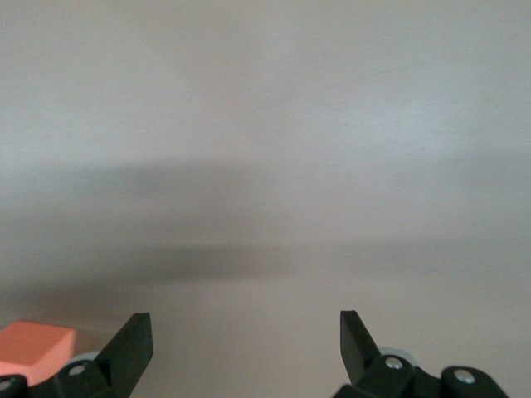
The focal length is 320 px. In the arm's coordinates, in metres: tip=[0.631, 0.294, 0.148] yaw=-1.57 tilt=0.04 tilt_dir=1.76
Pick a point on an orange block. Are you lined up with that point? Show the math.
Orange block: pixel (36, 350)
Spot straight below the gripper: (261, 240)
Offset right in the picture ≈ -0.203 m
Offset up in the picture ≈ -0.088 m
Picture right, in the arm's axes = (cos(yaw), sin(yaw)) = (cos(-1.57), sin(-1.57)) = (0.001, -1.000)
Picture up, in the arm's axes = (-sin(yaw), cos(yaw)) = (1.000, 0.001)
Move = offset right · picture right + offset up · picture up = -0.203 · (0.001, -1.000) + (-0.088) · (1.000, 0.001) = (-0.088, 0.203) m
Target = tip + move = (0.631, 0.294) + (-0.088, 0.203) = (0.543, 0.497) m
Distance to move = √((-0.088)² + 0.203²) = 0.221 m
Lined up (within 0.02 m)? 0.221 ≥ 0.02, so no
